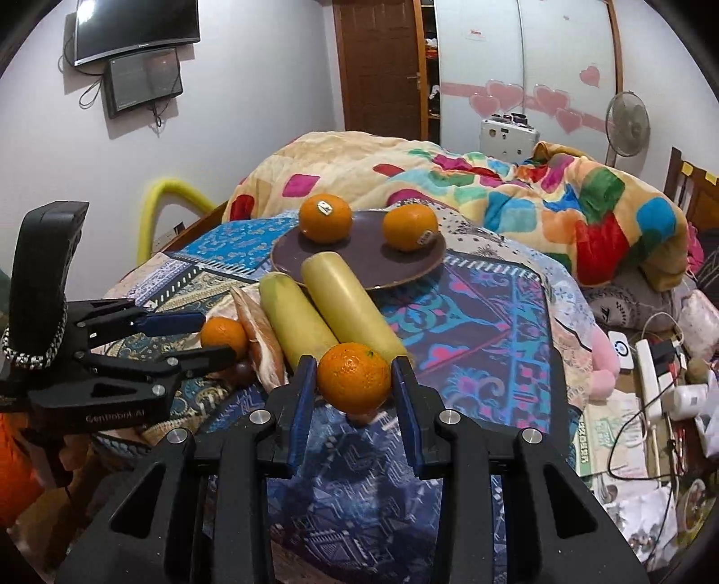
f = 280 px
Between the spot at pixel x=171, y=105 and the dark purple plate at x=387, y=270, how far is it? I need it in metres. 1.476 meters.
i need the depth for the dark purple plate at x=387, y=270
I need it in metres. 0.284 meters.
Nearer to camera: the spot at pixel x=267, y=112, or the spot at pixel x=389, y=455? The spot at pixel x=389, y=455.
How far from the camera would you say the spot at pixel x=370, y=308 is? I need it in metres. 0.191 meters.
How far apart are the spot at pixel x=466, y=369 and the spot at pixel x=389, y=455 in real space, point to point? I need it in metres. 0.086 meters.
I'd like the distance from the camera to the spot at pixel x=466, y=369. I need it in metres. 0.188 meters.
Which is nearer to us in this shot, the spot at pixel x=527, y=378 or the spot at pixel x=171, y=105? The spot at pixel x=527, y=378.
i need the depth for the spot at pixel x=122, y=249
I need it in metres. 0.941 meters.
